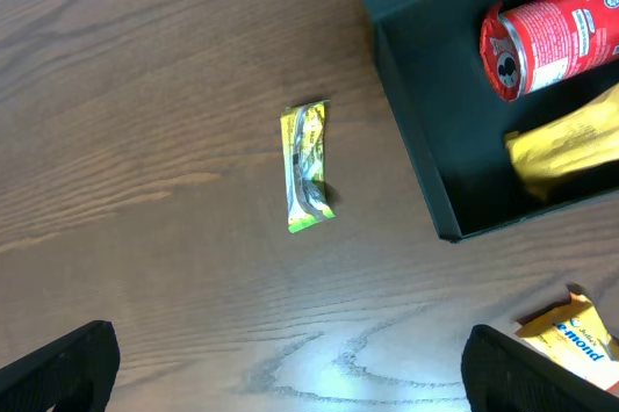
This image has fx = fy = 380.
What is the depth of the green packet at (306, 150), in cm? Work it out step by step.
Real size ≈ 11.2 cm
Opposite edges: (303, 106), (311, 224)
Size in pixels = √((311 − 303)² + (224 − 106)²) = 118 px
Depth = focal length × real size / size in pixels = 380 × 11.2 / 118 = 36.1 cm
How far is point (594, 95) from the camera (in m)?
0.318
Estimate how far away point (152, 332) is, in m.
0.415
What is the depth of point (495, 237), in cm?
33.5
